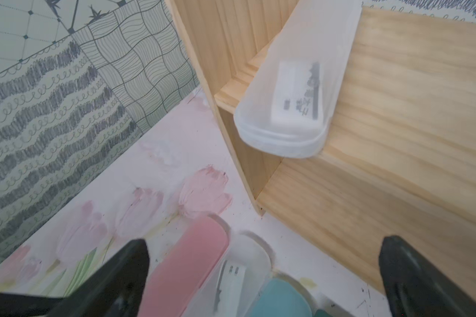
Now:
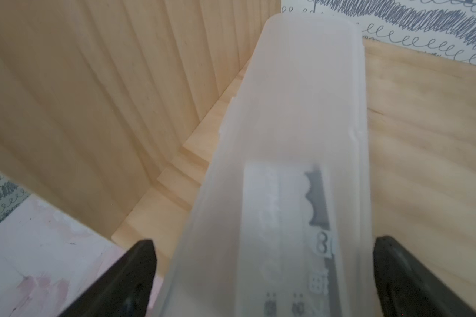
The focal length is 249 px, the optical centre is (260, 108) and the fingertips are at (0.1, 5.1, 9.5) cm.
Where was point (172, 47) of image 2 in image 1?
[245, 3]
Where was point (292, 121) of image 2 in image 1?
[307, 45]
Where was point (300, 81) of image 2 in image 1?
[314, 27]
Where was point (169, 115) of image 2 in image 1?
[241, 40]
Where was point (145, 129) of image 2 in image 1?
[231, 43]
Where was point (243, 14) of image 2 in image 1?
out of view
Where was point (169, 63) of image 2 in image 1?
[243, 11]
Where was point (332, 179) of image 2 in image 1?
[324, 67]
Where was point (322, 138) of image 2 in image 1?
[322, 51]
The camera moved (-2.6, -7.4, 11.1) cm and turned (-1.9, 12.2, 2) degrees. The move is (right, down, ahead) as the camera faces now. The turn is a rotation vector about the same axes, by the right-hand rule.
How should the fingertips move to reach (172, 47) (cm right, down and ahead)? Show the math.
Same point in image 1: (245, 3)
Lens distortion: small, but non-square pixels can throw off triangulation
Depth ~ 11.6 cm
Right of the camera = (x - centre x) * depth / focal length = (172 - 260) * 11.6 / 249 = -4.1 cm
Down from the camera = (y - centre y) * depth / focal length = (47 - 108) * 11.6 / 249 = -2.8 cm
From the fingertips = (right, down, depth) - fingertips = (-4.1, -2.8, 11.6) - (0.1, 5.1, 9.5) = (-4.2, -7.9, 2.1) cm
If I closed now, would that point be between the fingertips? no
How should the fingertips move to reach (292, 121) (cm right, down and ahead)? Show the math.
Same point in image 1: (307, 45)
Lens distortion: small, but non-square pixels can throw off triangulation
Depth ~ 13.4 cm
Right of the camera = (x - centre x) * depth / focal length = (292 - 260) * 13.4 / 249 = 1.7 cm
Down from the camera = (y - centre y) * depth / focal length = (121 - 108) * 13.4 / 249 = 0.7 cm
From the fingertips = (right, down, depth) - fingertips = (1.7, 0.7, 13.4) - (0.1, 5.1, 9.5) = (1.6, -4.4, 3.9) cm
If I closed now, would that point be between the fingertips? no
